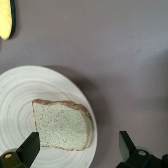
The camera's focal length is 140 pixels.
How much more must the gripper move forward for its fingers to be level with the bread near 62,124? I'd say 125 mm.
